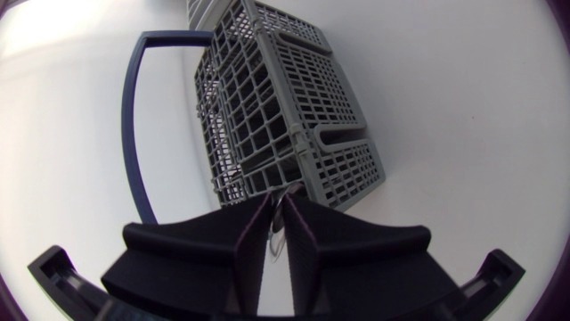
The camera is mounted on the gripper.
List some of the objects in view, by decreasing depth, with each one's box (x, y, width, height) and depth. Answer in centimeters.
- blue plastic handle frame: [121, 30, 93, 194]; 15.5 cm
- gray plastic cutlery basket: [195, 0, 190, 210]; 14.4 cm

